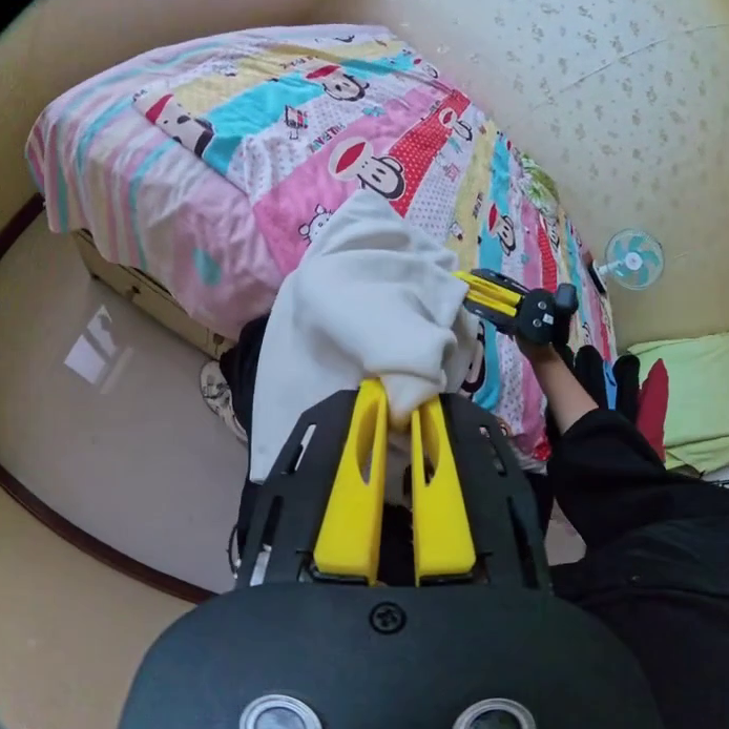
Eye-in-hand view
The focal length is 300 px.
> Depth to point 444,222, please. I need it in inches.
About 24.8 inches
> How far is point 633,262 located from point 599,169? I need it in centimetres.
About 54.8 centimetres
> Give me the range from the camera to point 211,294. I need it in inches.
About 16.8 inches
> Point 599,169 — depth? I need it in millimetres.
About 1081 millimetres
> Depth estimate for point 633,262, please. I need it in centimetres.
About 113.7 centimetres
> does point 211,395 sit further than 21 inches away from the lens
Yes
